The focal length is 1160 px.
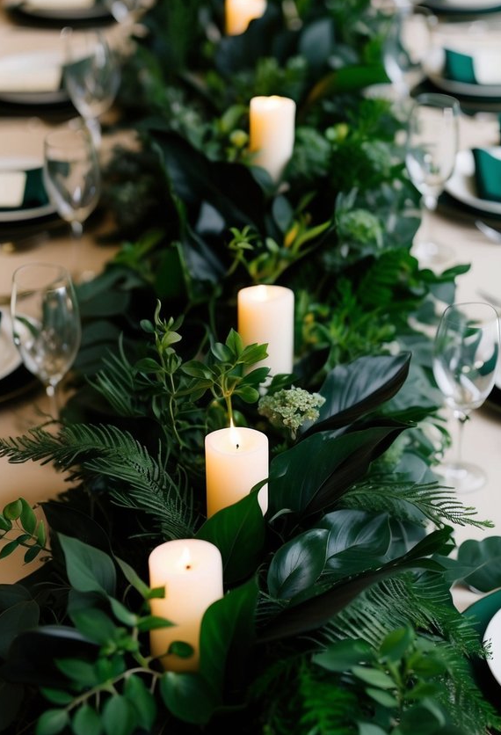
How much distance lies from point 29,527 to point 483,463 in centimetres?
59

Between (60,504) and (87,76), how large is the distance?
1.20m

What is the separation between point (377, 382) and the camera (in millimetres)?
1226

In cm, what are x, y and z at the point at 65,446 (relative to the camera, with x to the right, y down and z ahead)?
(-17, 7, 109)

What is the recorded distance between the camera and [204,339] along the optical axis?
132 cm

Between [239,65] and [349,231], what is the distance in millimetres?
772

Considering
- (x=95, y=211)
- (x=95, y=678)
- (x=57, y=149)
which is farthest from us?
(x=95, y=211)

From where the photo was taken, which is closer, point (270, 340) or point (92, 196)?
point (270, 340)

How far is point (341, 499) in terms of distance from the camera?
108 cm

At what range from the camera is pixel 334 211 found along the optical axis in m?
1.51

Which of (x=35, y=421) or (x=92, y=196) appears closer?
(x=35, y=421)

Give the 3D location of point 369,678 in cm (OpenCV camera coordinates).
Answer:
(8, 22, 82)

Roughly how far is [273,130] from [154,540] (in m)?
0.79

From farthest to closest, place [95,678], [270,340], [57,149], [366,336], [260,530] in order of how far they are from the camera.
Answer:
[57,149] → [366,336] → [270,340] → [260,530] → [95,678]

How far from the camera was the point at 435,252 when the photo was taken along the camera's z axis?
73.0 inches

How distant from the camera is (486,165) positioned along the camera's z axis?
2031mm

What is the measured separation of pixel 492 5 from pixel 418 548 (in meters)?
2.23

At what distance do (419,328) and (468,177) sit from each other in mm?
546

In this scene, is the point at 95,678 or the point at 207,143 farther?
the point at 207,143

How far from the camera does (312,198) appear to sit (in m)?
1.65

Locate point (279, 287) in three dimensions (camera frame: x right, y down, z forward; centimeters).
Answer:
(3, -8, 121)

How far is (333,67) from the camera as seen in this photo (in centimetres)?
214

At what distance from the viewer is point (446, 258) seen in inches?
72.2
